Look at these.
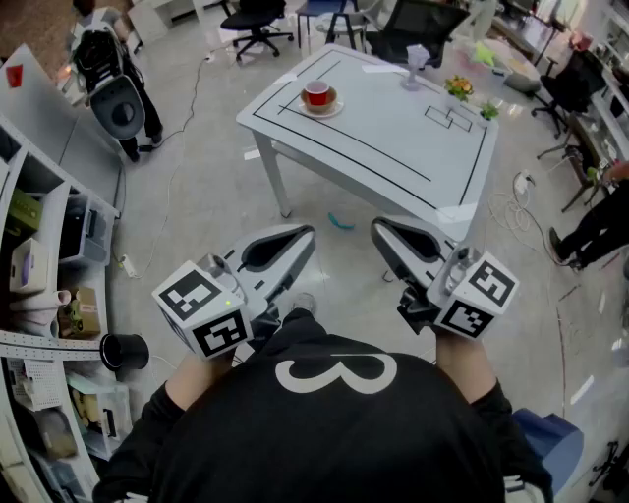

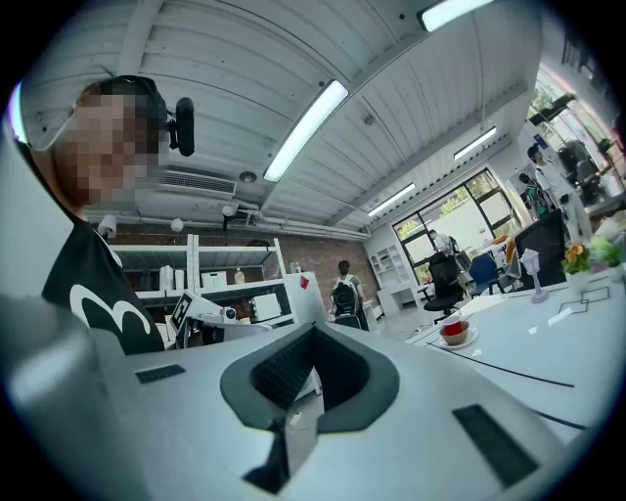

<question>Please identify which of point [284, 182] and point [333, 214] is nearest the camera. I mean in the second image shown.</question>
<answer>point [284, 182]</answer>
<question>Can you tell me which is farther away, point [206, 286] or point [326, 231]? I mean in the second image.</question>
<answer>point [326, 231]</answer>
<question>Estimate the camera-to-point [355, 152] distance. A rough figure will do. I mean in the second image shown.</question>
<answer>2.0 metres</answer>
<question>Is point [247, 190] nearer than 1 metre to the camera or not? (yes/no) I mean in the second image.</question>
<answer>no</answer>
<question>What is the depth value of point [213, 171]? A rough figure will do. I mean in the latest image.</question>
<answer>1.6 metres</answer>
